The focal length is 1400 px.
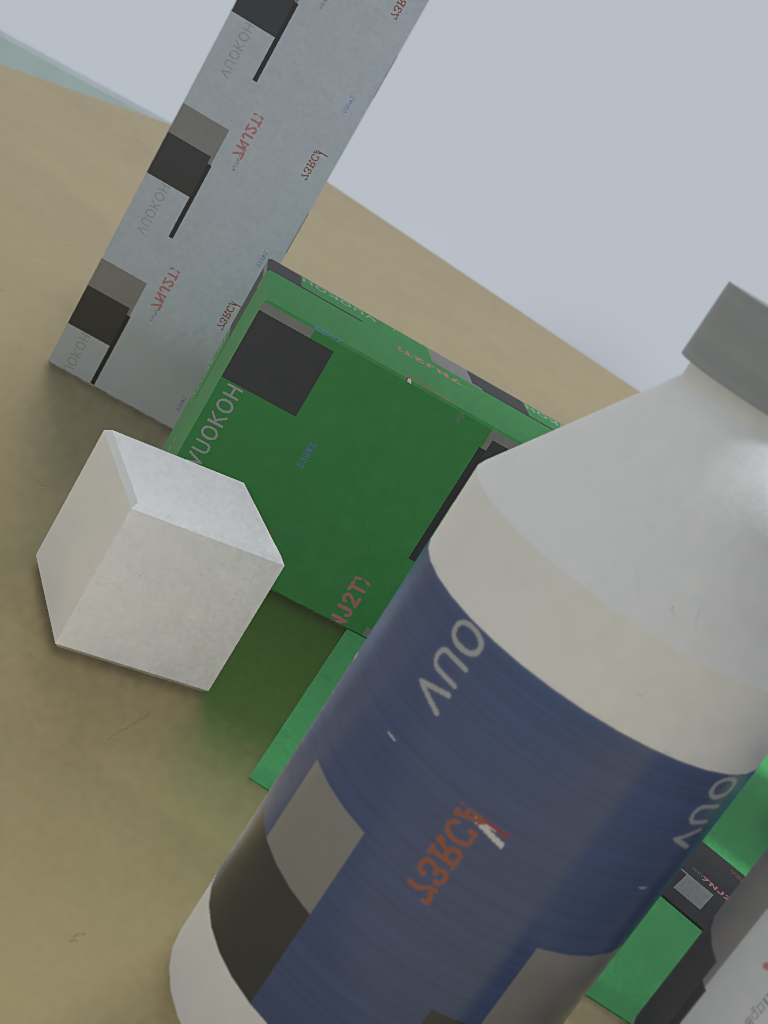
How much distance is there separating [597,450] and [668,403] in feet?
0.044

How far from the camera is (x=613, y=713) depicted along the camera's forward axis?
0.660ft

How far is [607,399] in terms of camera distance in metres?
1.187

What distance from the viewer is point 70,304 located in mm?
571

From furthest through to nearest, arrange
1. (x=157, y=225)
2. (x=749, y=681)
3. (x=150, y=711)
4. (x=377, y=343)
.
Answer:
(x=157, y=225), (x=377, y=343), (x=150, y=711), (x=749, y=681)

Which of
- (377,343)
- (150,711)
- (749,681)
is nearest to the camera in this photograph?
(749,681)

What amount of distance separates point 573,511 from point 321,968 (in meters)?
0.082

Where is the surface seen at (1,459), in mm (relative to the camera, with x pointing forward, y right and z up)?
(400, -109, 15)

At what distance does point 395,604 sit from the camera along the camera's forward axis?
229 mm

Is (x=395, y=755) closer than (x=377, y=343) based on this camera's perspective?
Yes

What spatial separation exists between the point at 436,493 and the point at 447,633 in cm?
20.3

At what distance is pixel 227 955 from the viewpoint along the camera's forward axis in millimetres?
232

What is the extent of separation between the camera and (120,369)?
49.5 cm

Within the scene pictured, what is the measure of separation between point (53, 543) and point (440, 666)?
0.164 metres

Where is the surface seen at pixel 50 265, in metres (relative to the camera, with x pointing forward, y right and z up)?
(0.606, -0.144, 0.107)

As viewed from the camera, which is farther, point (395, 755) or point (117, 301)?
point (117, 301)

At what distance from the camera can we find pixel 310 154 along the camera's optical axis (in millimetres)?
472

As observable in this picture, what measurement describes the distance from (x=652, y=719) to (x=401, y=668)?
4.0 centimetres

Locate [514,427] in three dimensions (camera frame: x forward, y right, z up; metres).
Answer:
(0.424, 0.040, 0.026)

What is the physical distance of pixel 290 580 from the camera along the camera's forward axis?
42.1cm

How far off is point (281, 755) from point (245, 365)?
0.386 feet

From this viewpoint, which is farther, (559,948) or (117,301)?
(117,301)

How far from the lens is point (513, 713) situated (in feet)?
0.672
